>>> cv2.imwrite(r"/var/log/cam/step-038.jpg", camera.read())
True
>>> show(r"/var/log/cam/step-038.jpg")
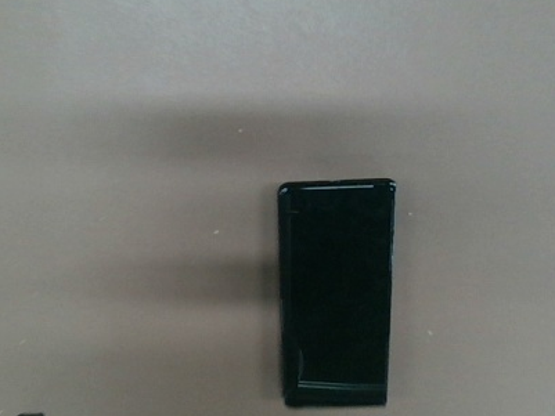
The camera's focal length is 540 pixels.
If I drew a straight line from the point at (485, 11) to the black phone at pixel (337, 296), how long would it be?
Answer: They're about 0.189 m apart.
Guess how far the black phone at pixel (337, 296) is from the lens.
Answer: 0.346 m.
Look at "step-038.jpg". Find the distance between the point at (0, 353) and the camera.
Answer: About 0.350 m.
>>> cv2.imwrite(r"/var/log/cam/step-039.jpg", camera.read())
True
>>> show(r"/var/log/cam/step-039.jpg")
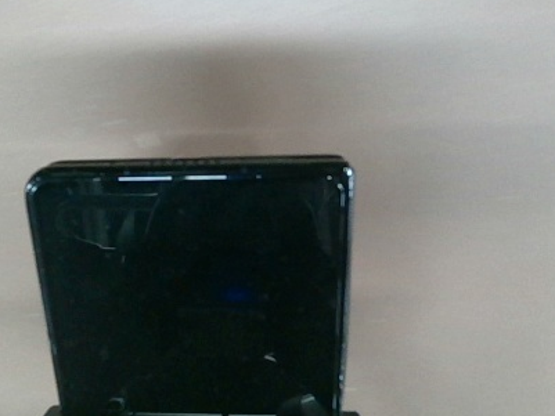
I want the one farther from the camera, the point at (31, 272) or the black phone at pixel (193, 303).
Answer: It's the point at (31, 272).
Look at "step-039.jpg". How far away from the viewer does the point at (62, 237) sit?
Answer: Looks like 0.117 m.
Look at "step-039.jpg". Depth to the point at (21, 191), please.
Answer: Depth: 0.198 m.
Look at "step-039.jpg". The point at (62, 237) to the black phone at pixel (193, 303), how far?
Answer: It comes to 0.033 m.
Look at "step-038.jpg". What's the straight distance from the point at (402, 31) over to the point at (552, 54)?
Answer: It's about 0.091 m.
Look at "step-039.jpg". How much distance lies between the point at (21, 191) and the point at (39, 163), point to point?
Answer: About 0.014 m.
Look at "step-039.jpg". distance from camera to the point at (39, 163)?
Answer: The point at (39, 163) sits about 0.195 m away.
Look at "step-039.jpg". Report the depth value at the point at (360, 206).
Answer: The point at (360, 206) sits about 0.204 m away.
